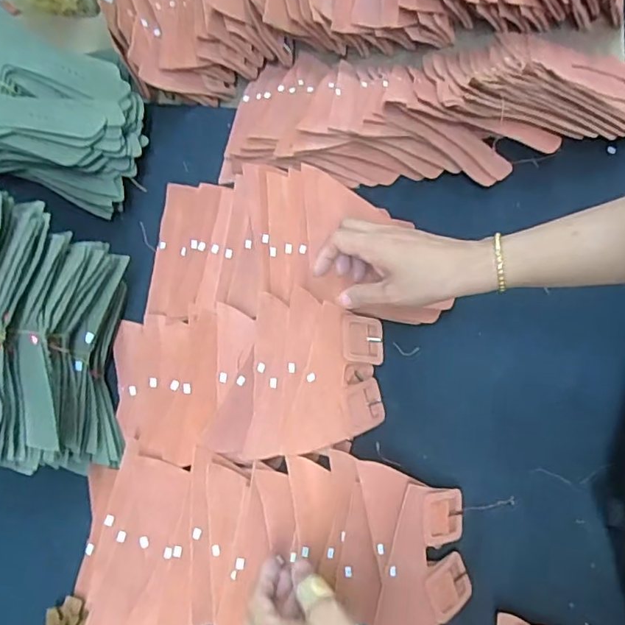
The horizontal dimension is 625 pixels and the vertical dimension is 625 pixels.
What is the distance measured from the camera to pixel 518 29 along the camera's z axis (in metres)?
0.68

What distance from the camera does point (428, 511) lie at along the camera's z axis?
0.47m

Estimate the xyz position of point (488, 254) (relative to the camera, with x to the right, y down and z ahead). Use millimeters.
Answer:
(133, -43, 414)

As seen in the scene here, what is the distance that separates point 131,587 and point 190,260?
0.32 meters

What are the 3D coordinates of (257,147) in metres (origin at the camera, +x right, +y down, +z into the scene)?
(-0.058, -0.172, 0.590)

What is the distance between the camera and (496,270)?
16.28 inches

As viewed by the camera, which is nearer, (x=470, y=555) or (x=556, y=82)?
(x=470, y=555)

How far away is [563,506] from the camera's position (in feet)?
1.66

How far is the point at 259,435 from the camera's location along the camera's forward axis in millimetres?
477

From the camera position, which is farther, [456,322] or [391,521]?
[456,322]

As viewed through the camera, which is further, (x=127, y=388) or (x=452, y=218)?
(x=452, y=218)

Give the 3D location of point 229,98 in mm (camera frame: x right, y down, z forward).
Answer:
(-98, -251, 667)

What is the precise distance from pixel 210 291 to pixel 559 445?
37.8cm

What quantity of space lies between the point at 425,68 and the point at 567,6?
17.6 cm

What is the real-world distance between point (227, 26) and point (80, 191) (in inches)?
9.45

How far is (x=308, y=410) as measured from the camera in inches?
19.24

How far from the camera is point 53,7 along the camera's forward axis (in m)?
0.59

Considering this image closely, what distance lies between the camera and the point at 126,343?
1.829 feet

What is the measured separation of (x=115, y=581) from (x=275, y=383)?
0.22m

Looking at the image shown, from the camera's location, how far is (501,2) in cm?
63.4

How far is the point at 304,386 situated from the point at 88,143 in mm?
315

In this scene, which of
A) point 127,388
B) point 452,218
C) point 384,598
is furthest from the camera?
point 452,218

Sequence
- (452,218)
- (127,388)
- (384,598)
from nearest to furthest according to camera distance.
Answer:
(384,598) → (127,388) → (452,218)
